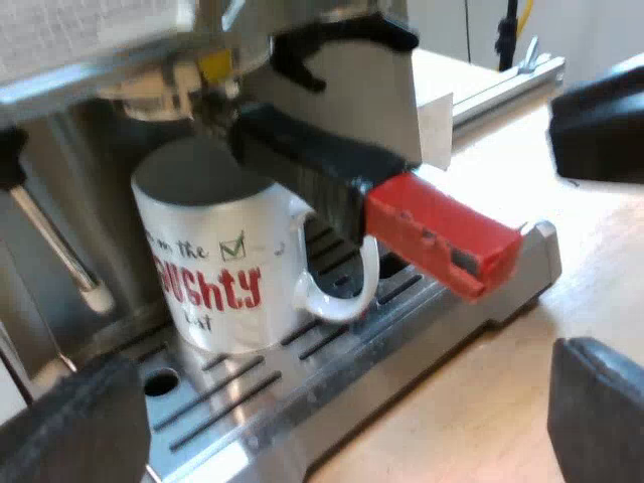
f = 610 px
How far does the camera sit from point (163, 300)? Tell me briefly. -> 0.369 m from the camera.
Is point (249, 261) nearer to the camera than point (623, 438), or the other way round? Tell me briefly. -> Point (623, 438), I think.
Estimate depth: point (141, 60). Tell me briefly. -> Around 0.189 m.
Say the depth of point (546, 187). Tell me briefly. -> Close to 0.553 m.
